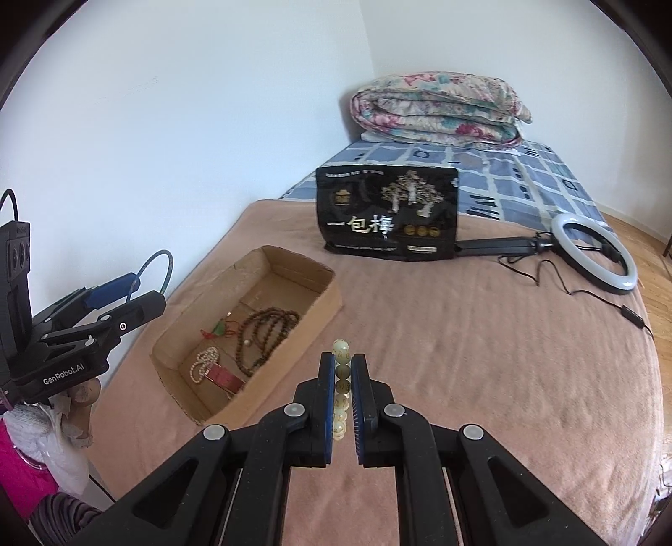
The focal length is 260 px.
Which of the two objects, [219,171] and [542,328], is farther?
[219,171]

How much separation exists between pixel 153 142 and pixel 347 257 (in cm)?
46.7

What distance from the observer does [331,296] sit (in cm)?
33.6

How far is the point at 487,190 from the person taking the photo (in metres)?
0.584

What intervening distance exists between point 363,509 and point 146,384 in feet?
1.264

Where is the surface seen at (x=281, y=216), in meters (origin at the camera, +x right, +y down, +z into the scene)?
(-0.138, -0.182, 0.594)

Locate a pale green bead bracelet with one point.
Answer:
(341, 349)

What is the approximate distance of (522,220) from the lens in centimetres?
46.7

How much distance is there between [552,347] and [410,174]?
328mm

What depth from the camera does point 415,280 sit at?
1.281 ft

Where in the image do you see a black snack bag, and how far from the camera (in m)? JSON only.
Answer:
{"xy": [389, 214], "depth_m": 0.405}

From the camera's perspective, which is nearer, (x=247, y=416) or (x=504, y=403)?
(x=504, y=403)

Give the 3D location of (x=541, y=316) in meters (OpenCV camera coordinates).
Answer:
(0.300, 0.037, 0.295)

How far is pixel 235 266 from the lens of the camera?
1.297 ft

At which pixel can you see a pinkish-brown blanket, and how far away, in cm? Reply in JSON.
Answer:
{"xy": [483, 357], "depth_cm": 28.0}

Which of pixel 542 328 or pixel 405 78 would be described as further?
pixel 405 78

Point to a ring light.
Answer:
(594, 250)

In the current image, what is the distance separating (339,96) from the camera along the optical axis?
87.3 centimetres

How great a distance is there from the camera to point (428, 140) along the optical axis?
0.889m

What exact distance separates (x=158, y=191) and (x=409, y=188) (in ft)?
1.586

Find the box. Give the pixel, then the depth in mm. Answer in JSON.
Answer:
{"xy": [328, 294], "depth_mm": 325}

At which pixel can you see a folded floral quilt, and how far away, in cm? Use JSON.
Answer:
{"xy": [441, 109], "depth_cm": 77.0}

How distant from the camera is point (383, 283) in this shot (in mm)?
397
